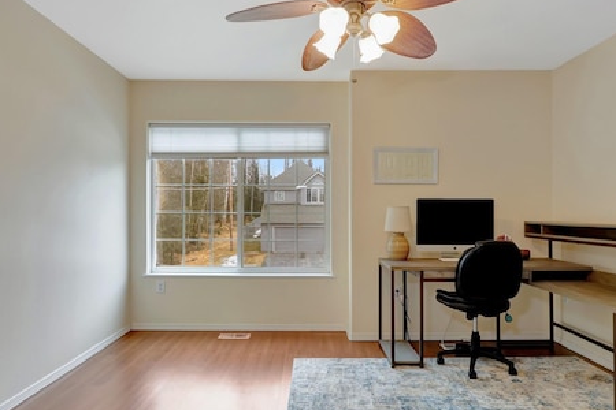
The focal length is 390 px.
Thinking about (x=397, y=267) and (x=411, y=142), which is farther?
(x=411, y=142)

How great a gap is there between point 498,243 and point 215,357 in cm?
238

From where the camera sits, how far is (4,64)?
2.33 m

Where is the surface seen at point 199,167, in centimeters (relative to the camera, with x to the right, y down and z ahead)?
(-114, -39, 409)

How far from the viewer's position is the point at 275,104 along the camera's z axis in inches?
156

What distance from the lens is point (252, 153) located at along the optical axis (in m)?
4.05

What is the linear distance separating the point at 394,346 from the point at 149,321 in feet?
7.93

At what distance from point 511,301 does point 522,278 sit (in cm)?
64

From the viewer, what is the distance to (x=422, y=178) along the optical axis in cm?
367

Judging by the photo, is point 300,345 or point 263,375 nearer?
point 263,375

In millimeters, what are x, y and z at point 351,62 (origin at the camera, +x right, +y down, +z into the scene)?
(376, -1246, 3460)

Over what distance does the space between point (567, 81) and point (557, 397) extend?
8.55 feet

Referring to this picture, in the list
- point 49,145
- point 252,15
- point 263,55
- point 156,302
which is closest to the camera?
point 252,15

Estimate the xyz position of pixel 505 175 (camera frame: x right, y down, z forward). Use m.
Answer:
(1.85, -0.27, 3.68)

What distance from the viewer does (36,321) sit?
8.39 feet

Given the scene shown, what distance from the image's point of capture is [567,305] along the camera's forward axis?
346cm

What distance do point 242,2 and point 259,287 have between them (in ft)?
8.40

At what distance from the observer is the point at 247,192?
13.4ft

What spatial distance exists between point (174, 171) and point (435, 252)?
2730 millimetres

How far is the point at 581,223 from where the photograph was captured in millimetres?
3081

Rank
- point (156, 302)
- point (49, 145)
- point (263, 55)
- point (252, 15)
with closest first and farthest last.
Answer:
point (252, 15) < point (49, 145) < point (263, 55) < point (156, 302)

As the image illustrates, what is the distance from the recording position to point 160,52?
3.25m

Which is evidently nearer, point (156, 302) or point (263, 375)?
point (263, 375)
